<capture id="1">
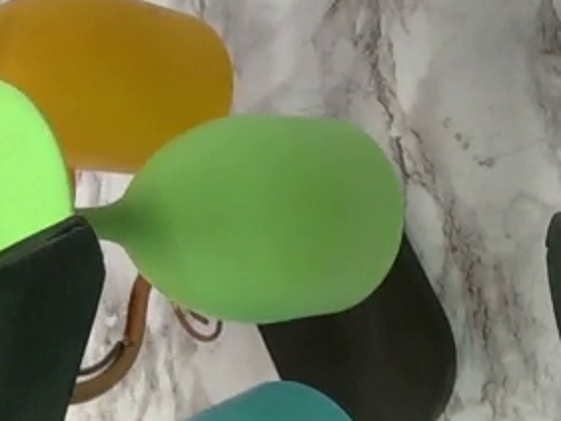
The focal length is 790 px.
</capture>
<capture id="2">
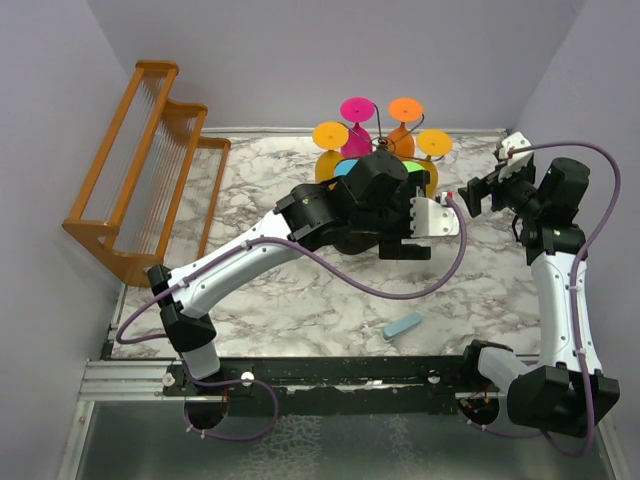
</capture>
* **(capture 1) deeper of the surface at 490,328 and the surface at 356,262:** the surface at 490,328
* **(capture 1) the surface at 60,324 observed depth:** 13.5 centimeters
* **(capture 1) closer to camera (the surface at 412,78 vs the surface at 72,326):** the surface at 72,326
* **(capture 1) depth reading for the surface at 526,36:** 45.5 centimeters
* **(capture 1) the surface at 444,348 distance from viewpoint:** 47.5 centimeters
